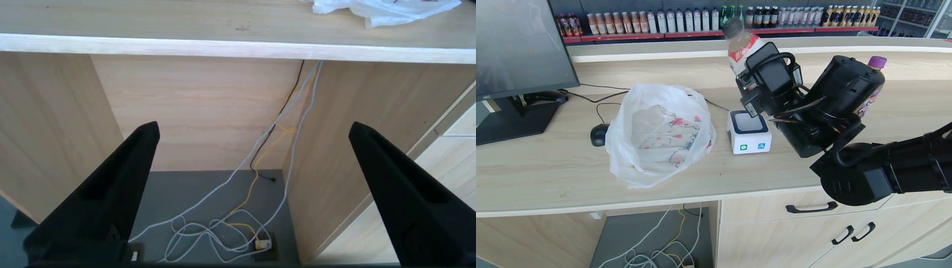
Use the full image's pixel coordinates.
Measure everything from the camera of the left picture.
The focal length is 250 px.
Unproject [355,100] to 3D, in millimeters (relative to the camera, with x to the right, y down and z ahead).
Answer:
(292, -83, 631)

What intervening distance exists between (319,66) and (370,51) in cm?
50.3

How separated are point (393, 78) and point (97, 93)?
0.84 metres

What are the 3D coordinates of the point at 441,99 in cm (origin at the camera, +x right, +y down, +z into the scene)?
(32.4, -5.6, 40.4)

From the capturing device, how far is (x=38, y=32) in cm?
28.2

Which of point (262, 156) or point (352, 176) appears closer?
point (352, 176)

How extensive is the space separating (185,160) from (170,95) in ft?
1.24

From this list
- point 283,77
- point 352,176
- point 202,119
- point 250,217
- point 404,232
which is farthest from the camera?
point 250,217

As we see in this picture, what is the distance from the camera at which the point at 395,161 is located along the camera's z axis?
0.332 feet

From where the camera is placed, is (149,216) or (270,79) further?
(149,216)

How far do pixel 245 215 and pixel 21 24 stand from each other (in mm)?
988

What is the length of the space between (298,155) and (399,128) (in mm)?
546

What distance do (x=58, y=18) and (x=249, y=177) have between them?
39.79 inches

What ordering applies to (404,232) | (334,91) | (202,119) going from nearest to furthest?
(404,232)
(334,91)
(202,119)

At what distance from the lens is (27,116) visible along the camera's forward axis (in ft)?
1.77

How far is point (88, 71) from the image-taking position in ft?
2.54

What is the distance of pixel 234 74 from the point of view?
0.85 meters

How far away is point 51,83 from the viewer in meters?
0.61

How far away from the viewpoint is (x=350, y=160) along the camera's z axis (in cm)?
65.9

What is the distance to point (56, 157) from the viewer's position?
62.7 cm

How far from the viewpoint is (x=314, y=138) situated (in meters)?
0.87

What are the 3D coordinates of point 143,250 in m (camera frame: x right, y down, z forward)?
(-0.382, 0.471, 0.993)

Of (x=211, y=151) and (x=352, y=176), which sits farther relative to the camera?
(x=211, y=151)
